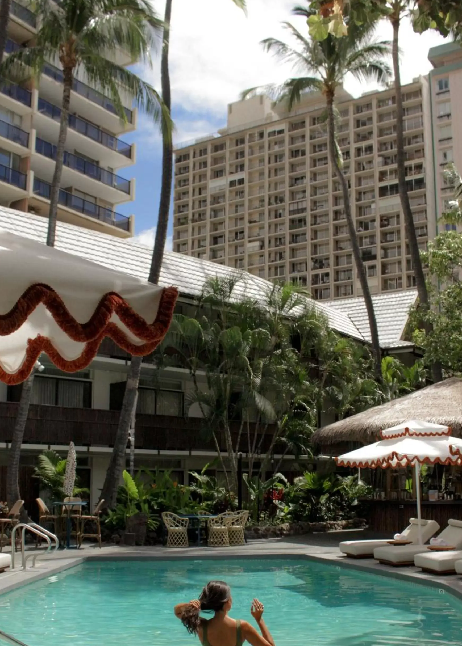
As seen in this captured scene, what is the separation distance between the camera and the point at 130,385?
837 inches

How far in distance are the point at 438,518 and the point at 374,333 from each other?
33.6 feet

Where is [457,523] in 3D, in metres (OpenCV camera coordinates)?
(4.64, 4.11, 15.60)

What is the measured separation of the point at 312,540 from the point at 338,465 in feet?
10.0

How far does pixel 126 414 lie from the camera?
21.1 meters

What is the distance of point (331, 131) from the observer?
30759 mm

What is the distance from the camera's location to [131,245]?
1174 inches

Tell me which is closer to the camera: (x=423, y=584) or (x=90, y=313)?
(x=90, y=313)

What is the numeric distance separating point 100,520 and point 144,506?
3.97ft

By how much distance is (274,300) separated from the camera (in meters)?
24.8

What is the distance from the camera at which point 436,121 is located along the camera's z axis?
7200 cm

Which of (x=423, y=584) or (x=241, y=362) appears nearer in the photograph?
(x=423, y=584)

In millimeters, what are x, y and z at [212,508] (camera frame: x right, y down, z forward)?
(-512, 5184, 21235)

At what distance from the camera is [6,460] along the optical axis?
24672mm

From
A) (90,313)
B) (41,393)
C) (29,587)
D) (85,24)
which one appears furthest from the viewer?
(41,393)

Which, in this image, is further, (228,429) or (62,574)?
(228,429)

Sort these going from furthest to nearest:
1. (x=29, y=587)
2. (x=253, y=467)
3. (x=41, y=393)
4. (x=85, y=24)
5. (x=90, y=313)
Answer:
1. (x=253, y=467)
2. (x=41, y=393)
3. (x=85, y=24)
4. (x=29, y=587)
5. (x=90, y=313)

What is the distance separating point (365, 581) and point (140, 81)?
1400cm

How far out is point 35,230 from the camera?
25.8 meters

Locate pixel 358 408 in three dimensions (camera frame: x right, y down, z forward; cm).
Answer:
(451, 302, 2698)

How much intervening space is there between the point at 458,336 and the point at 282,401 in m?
5.50

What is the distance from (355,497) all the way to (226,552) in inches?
377

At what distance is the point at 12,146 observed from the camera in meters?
43.2
